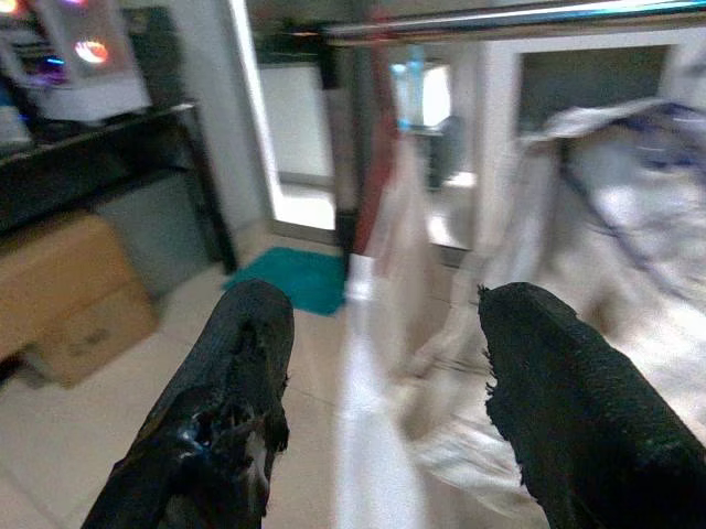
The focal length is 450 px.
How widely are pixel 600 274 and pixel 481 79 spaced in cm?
62.8

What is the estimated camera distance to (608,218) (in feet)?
1.205

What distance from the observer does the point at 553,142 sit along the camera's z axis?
13.86 inches

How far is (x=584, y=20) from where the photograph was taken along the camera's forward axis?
0.263m

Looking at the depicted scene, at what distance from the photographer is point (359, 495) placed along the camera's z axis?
0.326 meters

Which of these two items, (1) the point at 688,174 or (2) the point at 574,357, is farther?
(1) the point at 688,174

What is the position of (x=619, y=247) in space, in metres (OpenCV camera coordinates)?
(0.218, -0.010, 0.362)

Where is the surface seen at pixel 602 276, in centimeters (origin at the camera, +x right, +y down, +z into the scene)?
(21.3, 1.4, 37.7)

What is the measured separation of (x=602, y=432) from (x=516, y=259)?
1.214 ft

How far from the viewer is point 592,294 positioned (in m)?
0.385

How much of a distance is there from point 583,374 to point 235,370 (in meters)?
0.053

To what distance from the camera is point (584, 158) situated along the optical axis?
362 mm

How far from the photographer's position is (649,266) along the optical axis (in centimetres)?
34.3

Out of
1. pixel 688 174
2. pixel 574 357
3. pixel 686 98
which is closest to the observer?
pixel 574 357

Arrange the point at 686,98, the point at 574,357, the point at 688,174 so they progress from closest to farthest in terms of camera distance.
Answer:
the point at 574,357, the point at 688,174, the point at 686,98

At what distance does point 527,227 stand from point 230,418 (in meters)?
0.384

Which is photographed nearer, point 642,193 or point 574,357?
point 574,357

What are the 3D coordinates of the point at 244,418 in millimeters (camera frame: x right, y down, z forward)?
(-16, 23, 64)

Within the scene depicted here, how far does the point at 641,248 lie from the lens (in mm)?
349

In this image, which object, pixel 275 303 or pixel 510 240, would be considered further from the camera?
pixel 510 240

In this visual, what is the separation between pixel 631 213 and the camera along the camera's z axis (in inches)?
13.93

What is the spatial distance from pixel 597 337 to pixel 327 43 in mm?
368

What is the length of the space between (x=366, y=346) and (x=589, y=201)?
0.230 meters
